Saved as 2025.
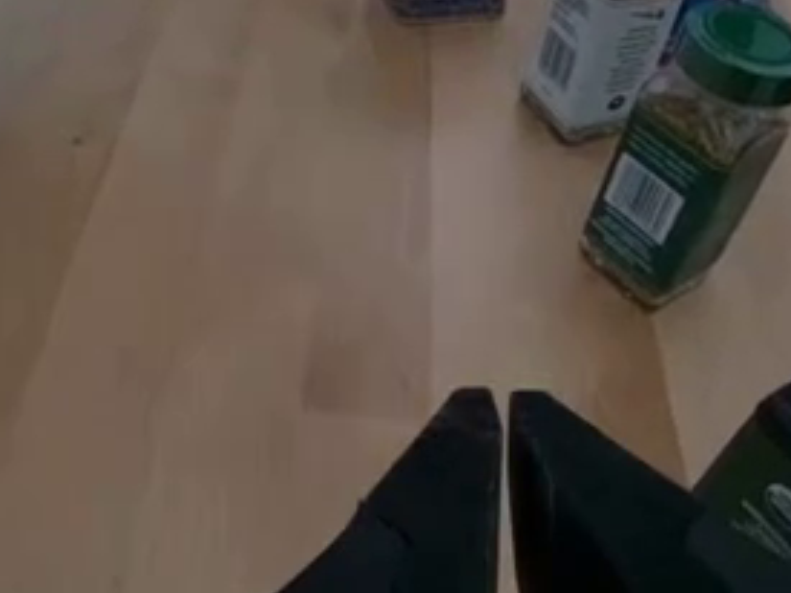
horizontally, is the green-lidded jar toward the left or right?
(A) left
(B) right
(B) right
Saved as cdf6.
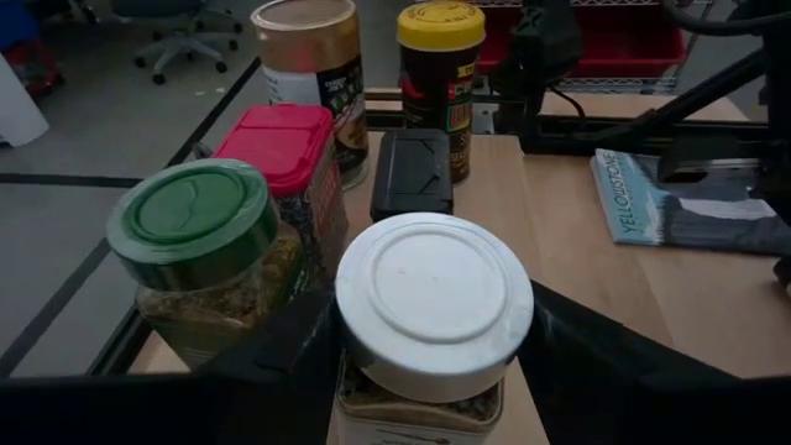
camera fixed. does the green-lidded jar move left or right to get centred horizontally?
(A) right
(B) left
(A) right
